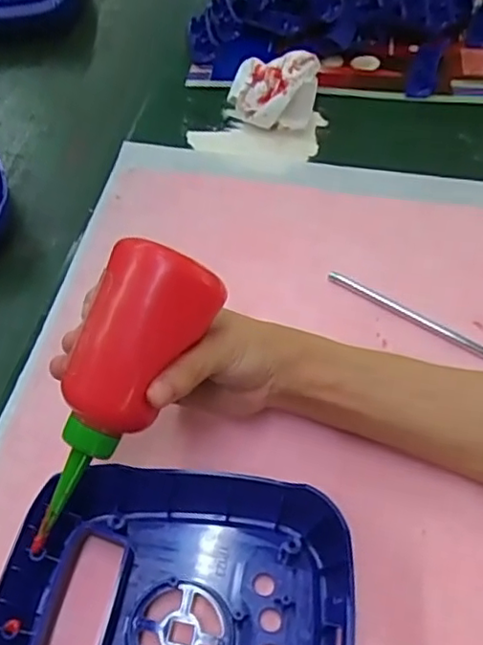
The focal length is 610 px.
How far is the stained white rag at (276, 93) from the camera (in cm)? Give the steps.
Endpoints: (228, 92), (316, 92)
Actual span ~ 8.1 cm
Apparent span = 316 - 228 = 88 px
Distance from the camera = focal length * actual span / apparent span = 610 * 8.1 / 88 = 56.1 cm
